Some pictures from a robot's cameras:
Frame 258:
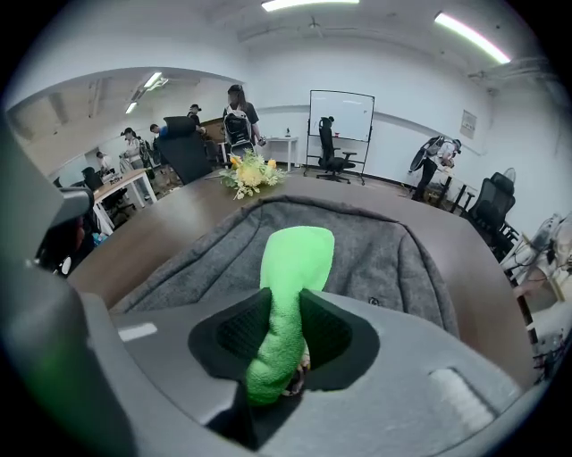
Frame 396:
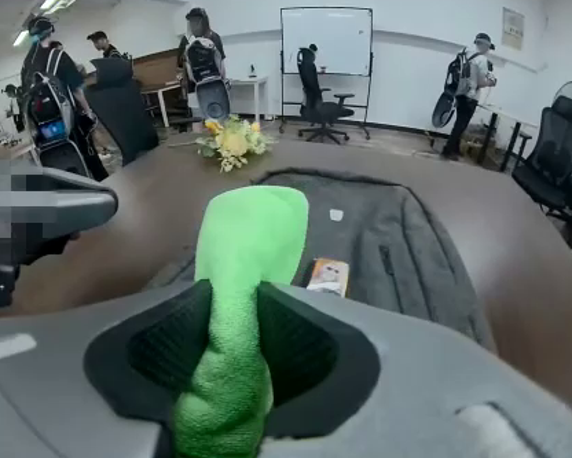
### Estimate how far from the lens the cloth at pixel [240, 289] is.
10.1cm

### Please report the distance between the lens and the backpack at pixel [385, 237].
28.2cm

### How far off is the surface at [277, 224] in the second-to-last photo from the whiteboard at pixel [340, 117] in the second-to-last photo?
287.7cm

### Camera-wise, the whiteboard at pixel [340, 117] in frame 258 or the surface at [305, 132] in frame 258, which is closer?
The whiteboard at pixel [340, 117] in frame 258

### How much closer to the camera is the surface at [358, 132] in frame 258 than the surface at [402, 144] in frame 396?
46.9cm

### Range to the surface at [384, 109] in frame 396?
275.8cm

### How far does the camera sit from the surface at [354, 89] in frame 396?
258.4cm

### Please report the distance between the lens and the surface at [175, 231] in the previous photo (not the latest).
24.7cm

